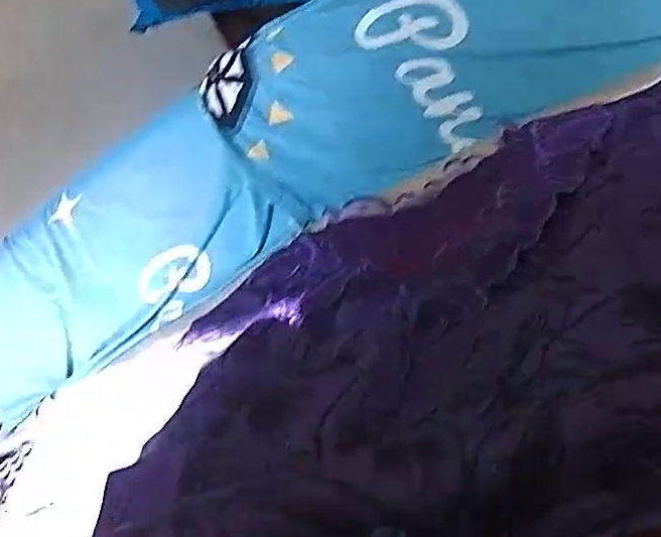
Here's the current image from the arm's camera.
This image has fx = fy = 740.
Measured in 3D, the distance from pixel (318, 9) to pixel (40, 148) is 97.2 cm.
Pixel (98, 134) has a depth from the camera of 150.4 cm.
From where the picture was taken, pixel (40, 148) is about 139.3 cm away.
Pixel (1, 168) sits 131.5 cm from the camera.
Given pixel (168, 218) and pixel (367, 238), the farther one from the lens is pixel (168, 218).
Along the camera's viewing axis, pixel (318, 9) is 59.9 cm out.
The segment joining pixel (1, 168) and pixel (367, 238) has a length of 105.0 cm.
